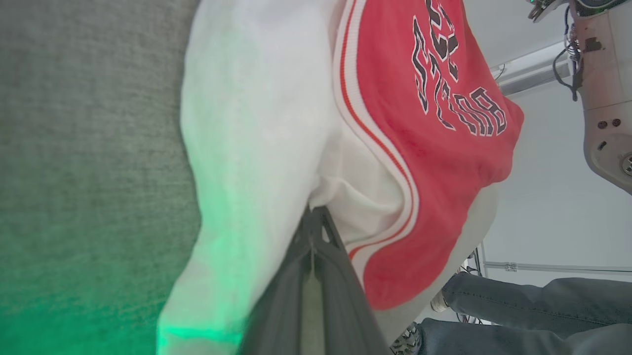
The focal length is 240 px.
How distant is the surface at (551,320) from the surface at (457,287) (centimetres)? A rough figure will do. Straight line: 30cm.
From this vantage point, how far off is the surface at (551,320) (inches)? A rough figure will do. It's about 26in away.
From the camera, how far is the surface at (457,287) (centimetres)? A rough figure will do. About 92cm from the camera.
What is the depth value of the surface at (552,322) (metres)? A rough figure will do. The surface at (552,322) sits about 0.65m away.
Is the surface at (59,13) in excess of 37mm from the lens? yes
